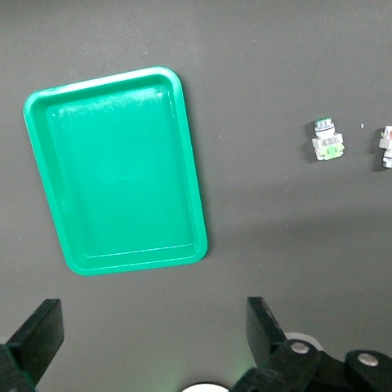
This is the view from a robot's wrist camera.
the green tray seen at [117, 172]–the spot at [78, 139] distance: 86 mm
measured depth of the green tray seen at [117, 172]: 548 mm
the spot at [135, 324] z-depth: 629 mm
